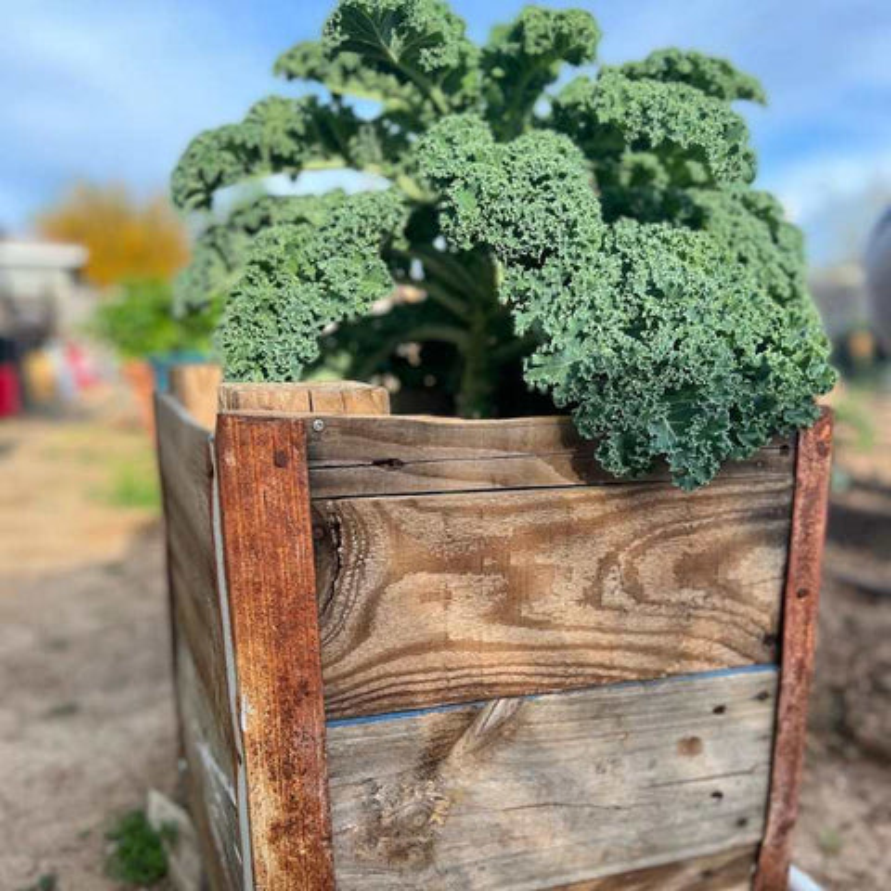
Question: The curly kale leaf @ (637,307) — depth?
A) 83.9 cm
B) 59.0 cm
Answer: A) 83.9 cm

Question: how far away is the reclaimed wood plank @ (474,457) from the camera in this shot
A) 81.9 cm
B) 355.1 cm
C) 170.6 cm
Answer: A) 81.9 cm

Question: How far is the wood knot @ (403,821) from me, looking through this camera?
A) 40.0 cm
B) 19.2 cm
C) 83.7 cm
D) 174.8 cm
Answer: C) 83.7 cm

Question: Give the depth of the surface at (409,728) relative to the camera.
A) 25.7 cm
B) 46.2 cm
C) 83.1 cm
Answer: C) 83.1 cm

